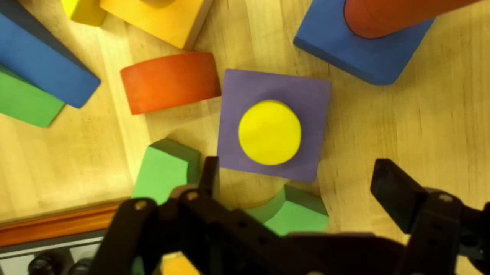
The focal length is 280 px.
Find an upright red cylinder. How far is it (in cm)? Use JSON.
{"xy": [377, 17], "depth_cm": 14.4}
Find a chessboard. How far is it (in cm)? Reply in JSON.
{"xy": [57, 227], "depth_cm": 27.2}
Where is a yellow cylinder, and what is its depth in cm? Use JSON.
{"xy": [270, 132], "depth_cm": 16.8}
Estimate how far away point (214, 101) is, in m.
0.246
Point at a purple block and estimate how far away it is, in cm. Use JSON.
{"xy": [311, 122], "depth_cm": 20.2}
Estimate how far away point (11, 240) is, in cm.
27.7
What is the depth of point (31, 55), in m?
0.228
